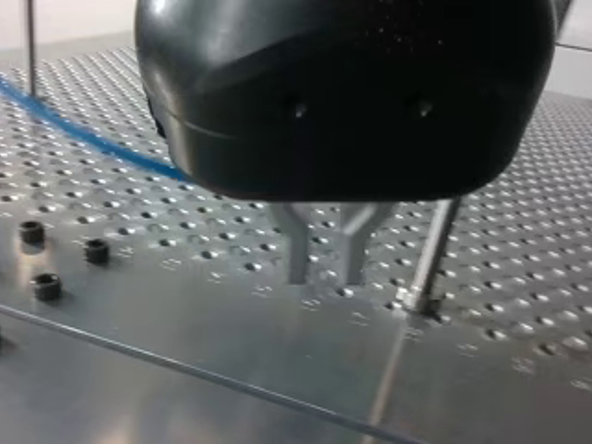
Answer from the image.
Comparing point (426, 215) and point (119, 87), the more distant object is point (119, 87).
Relative to the camera, point (513, 356) sits at a depth of 8 inches.
Of point (389, 226) and point (123, 23), the shallower in depth is point (389, 226).
Point (150, 219) lies at roughly 10 inches from the camera.
Point (389, 226) and point (119, 87) sit about 11 inches from each other.
Point (32, 158) lies at roughly 12 inches from the camera.
The 3D distance between point (150, 219) and point (32, 158) comes to 4 inches.
